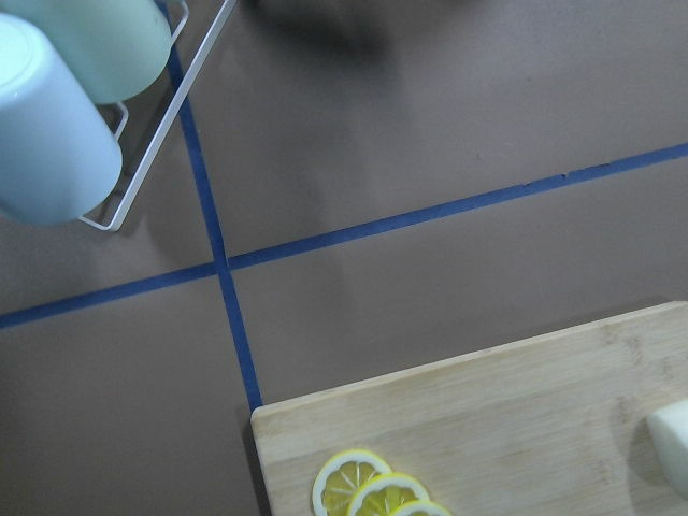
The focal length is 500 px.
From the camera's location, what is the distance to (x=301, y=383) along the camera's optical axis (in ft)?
1.196

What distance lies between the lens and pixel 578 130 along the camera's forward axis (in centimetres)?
38.3

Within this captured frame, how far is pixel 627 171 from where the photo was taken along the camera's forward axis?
1.258ft

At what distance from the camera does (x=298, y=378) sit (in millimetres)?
365

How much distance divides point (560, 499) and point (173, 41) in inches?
17.22

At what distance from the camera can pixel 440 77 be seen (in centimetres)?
38.2

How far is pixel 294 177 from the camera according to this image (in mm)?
374

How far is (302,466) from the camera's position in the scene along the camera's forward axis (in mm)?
347

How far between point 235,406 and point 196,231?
0.131 meters

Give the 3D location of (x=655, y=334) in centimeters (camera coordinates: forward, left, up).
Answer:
(35.9, -22.3, -5.3)

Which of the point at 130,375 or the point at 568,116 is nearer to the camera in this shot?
the point at 130,375

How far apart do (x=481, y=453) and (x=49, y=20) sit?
36.5 cm

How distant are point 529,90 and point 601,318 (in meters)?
0.182

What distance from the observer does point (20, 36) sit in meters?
0.227

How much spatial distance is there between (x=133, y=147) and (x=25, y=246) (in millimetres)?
107

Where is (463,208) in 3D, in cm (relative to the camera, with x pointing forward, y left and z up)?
(37.7, -9.0, 4.0)

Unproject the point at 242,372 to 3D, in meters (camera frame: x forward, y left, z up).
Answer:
(0.364, 0.074, -0.081)

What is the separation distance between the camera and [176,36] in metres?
0.376

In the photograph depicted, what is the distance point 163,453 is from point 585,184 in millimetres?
370

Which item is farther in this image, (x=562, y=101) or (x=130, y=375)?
(x=562, y=101)
